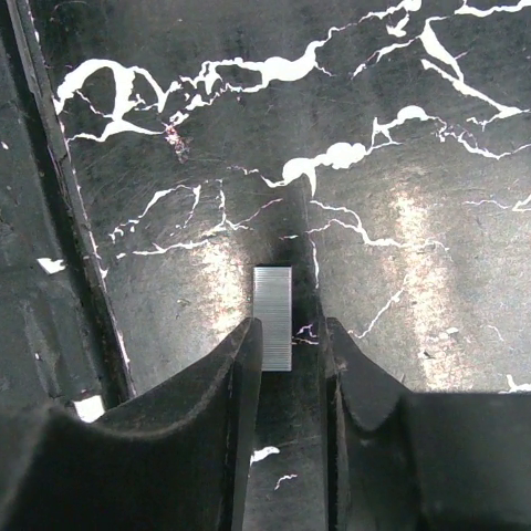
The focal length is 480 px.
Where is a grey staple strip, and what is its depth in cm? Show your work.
Pixel: (271, 277)
Opposite edges: (272, 267), (272, 371)
Size in the image = 371 - 267 = 104 px
Real size ≈ 3.6 cm
Depth = focal length * real size / size in the image = 480 * 3.6 / 104 = 16.6 cm
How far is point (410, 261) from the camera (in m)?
0.16
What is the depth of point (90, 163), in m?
0.16
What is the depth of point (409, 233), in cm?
16.3
